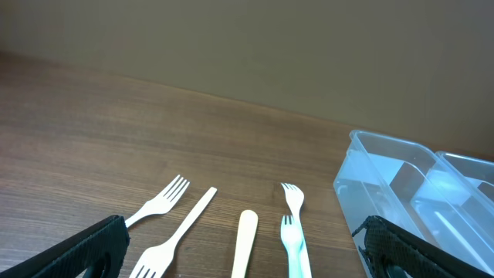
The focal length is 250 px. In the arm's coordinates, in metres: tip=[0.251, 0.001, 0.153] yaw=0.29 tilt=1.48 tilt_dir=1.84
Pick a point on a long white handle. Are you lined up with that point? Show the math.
Long white handle: pixel (199, 207)
Where the gripper would land, going straight down: below the picture
Gap right in the picture ≈ -0.022 m
Gap up in the picture ≈ 0.158 m
Picture right, in the arm's axes = (cos(yaw), sin(yaw)) = (cos(0.29), sin(0.29)) = (0.958, 0.286)
Picture up, in the arm's axes = (-sin(yaw), cos(yaw)) = (-0.286, 0.958)
Move = gap right · picture right + gap up · picture up = -0.022 · (0.958, 0.286) + 0.158 · (-0.286, 0.958) = (-0.066, 0.145) m
Target = tip + move = (0.251, 0.001) + (-0.066, 0.145) = (0.185, 0.146) m
Distance to move = √((-0.066)² + 0.145²) = 0.159 m
Lined up (within 0.02 m)? 0.159 ≥ 0.02, so no
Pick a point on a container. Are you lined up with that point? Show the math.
Container: pixel (398, 184)
Where the gripper would land, going straight down: below the picture
Gap right in the picture ≈ 0.290 m
Gap up in the picture ≈ 0.252 m
Picture right, in the arm's axes = (cos(yaw), sin(yaw)) = (cos(0.29), sin(0.29)) = (0.958, 0.286)
Picture up, in the arm's axes = (-sin(yaw), cos(yaw)) = (-0.286, 0.958)
Move = gap right · picture right + gap up · picture up = 0.290 · (0.958, 0.286) + 0.252 · (-0.286, 0.958) = (0.206, 0.324) m
Target = tip + move = (0.251, 0.001) + (0.206, 0.324) = (0.457, 0.325) m
Distance to move = √(0.206² + 0.324²) = 0.384 m
Lined up (within 0.02 m)? 0.384 ≥ 0.02, so no
